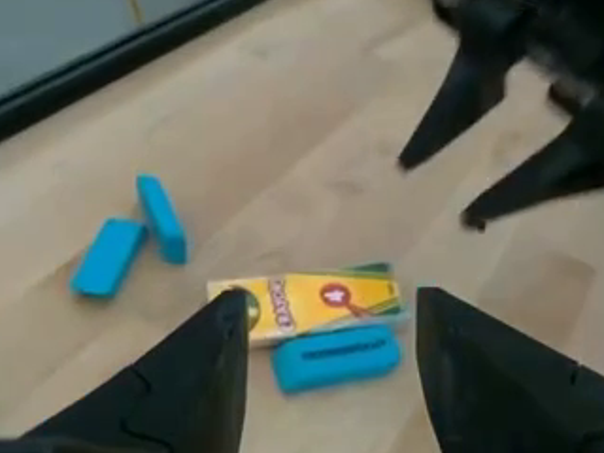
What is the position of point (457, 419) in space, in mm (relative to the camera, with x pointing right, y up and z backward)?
(22, -27, -89)

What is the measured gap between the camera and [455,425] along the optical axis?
0.294 ft

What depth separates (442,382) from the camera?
94 mm

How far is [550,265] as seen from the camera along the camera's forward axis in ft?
1.183

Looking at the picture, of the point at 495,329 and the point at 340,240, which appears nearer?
the point at 495,329

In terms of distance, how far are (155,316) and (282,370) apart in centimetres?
7.1

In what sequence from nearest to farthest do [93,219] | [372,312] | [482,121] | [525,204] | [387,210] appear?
[525,204] → [372,312] → [93,219] → [387,210] → [482,121]

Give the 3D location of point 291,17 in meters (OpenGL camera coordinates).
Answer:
(-0.010, 0.190, -0.549)

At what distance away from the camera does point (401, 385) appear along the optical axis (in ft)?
0.964

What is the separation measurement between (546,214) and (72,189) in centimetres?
29.4

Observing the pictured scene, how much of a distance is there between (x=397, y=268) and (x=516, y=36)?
0.444ft

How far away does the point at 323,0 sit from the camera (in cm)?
57.8

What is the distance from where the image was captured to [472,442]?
0.277 ft

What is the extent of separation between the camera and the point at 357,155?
41.5 cm

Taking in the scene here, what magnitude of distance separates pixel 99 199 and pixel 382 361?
0.190 metres

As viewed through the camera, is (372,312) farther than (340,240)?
No

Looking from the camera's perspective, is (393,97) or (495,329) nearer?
(495,329)

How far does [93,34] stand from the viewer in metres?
2.175

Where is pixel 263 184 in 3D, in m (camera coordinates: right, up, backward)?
(-0.025, 0.027, -0.385)

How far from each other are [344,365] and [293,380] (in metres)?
0.025

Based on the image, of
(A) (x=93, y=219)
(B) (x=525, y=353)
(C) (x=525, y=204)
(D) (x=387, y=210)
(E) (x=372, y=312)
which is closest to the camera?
(B) (x=525, y=353)

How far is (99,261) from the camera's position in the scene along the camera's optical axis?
31.1 centimetres

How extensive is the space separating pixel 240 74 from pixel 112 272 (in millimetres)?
224
